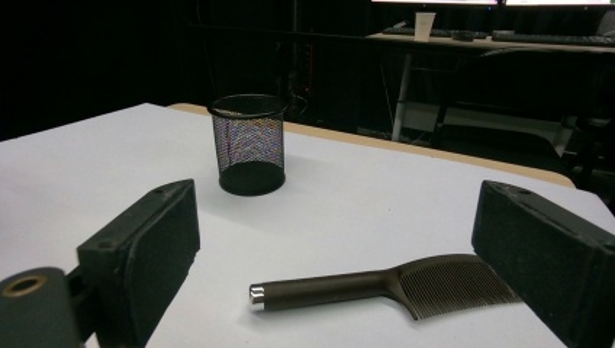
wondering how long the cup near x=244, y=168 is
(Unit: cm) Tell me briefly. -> around 12.4 centimetres
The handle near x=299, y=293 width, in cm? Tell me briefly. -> Best guess: 1.8 centimetres.
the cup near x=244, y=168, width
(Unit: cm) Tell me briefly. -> The cup near x=244, y=168: about 7.2 centimetres.
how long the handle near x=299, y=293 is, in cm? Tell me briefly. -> Best guess, 10.0 centimetres.
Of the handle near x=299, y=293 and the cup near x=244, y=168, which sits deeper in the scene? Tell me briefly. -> My answer is the cup.
